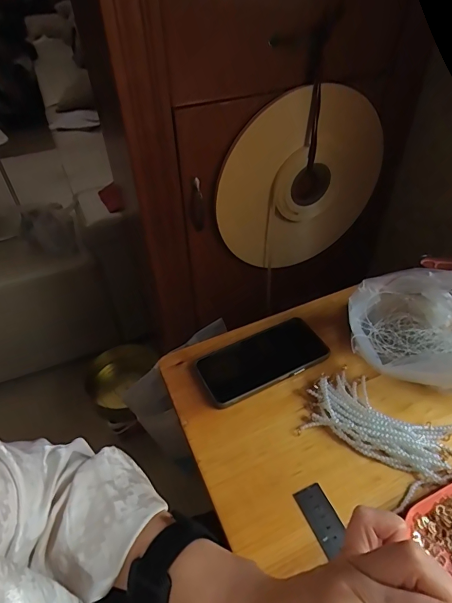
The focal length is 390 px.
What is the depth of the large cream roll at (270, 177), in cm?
78.9
